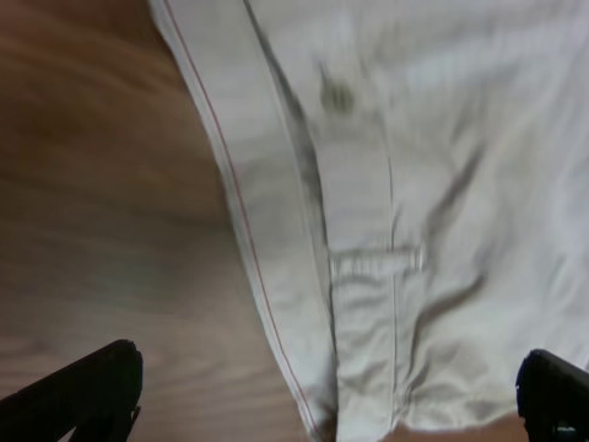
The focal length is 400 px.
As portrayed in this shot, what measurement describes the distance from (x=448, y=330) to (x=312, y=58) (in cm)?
20.4

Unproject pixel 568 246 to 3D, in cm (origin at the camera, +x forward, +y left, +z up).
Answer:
(27.0, -19.9, -1.8)

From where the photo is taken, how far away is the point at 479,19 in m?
0.207

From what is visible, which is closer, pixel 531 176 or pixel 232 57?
pixel 232 57

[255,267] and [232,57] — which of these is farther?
[255,267]

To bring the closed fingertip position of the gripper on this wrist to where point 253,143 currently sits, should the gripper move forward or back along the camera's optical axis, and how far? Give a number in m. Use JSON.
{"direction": "forward", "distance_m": 0.115}

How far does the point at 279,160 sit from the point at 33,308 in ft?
0.489

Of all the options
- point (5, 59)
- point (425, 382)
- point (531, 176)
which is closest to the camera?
point (5, 59)

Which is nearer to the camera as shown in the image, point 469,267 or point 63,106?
point 63,106

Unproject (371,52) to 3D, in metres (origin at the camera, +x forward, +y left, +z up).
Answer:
(0.203, -0.040, 0.087)

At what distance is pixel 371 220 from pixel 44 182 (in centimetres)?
16.8

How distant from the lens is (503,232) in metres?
0.256

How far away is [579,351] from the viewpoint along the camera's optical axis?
31.0 centimetres

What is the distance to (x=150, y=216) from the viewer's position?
0.700ft

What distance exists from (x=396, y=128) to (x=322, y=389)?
0.587 feet

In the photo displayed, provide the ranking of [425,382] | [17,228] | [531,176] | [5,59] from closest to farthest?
1. [5,59]
2. [17,228]
3. [531,176]
4. [425,382]

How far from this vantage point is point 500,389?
1.003 feet

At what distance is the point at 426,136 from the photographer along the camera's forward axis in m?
0.224

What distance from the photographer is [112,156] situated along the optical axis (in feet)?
0.657

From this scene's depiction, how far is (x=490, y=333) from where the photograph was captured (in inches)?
11.17

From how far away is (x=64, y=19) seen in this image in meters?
0.179

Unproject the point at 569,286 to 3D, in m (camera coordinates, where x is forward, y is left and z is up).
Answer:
(0.283, -0.210, -0.050)

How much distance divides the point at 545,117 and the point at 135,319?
0.272 m

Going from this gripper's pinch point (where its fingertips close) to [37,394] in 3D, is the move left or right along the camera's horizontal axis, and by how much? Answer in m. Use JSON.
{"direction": "left", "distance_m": 0.051}

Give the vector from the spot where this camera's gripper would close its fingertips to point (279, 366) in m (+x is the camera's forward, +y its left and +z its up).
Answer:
(0.164, 0.018, -0.060)

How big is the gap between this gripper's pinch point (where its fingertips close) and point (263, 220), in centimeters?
13.6

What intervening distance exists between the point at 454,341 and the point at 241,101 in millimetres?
220
